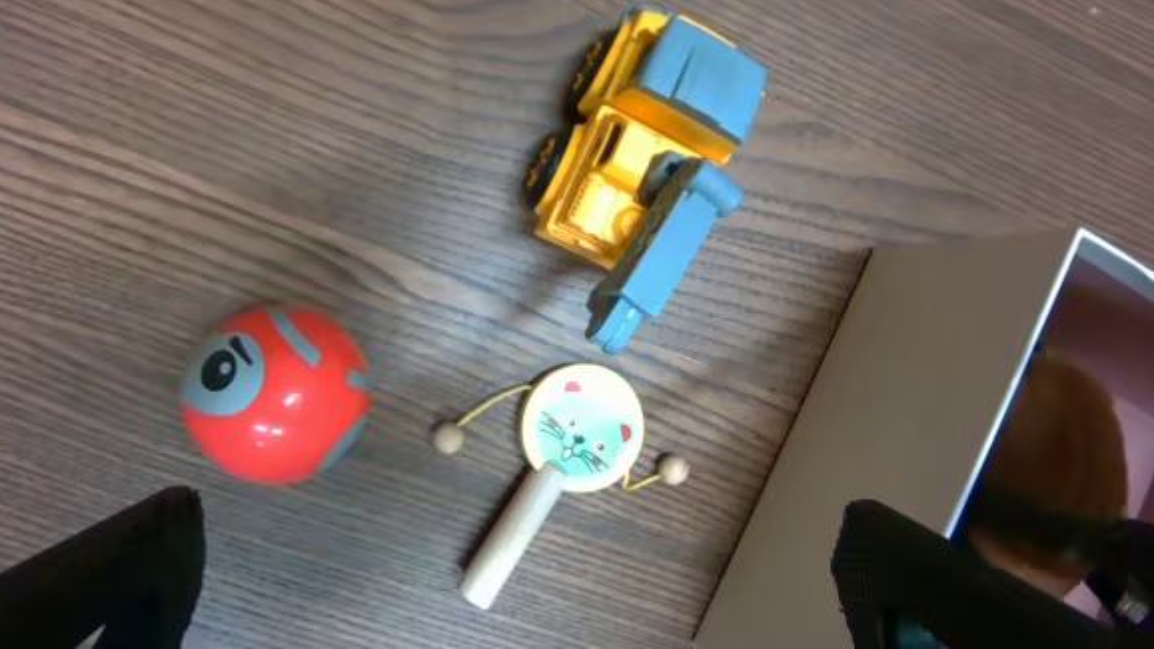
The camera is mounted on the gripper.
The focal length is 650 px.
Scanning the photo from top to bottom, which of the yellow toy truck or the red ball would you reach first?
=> the yellow toy truck
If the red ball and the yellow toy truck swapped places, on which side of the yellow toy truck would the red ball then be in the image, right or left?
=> right
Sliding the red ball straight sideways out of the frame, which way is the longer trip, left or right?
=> right
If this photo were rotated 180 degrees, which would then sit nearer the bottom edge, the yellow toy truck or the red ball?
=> the yellow toy truck
